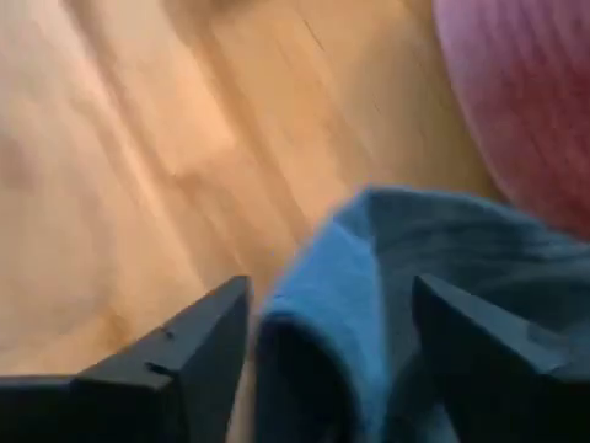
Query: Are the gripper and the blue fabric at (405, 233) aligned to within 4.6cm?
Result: Yes
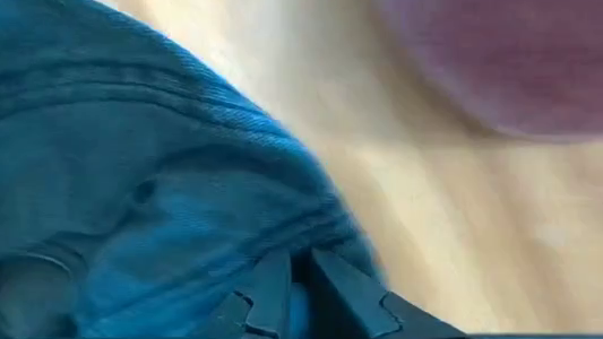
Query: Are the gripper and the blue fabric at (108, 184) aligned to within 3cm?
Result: No
